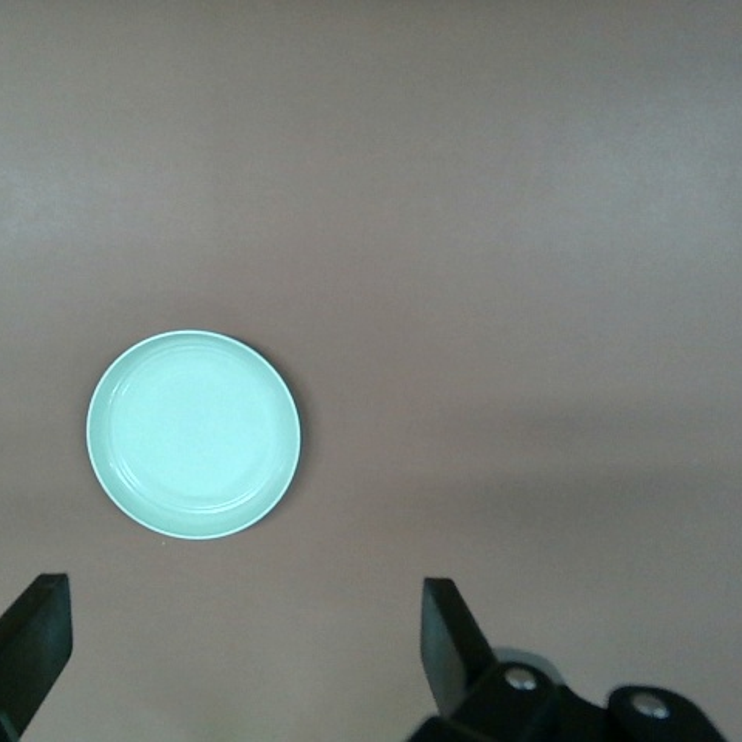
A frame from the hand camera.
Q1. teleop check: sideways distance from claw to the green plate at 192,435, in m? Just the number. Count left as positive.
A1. 0.080

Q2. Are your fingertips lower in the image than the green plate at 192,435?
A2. yes

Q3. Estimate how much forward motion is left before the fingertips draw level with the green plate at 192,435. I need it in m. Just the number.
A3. 0.409

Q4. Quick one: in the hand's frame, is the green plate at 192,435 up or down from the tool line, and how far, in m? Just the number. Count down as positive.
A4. 0.047

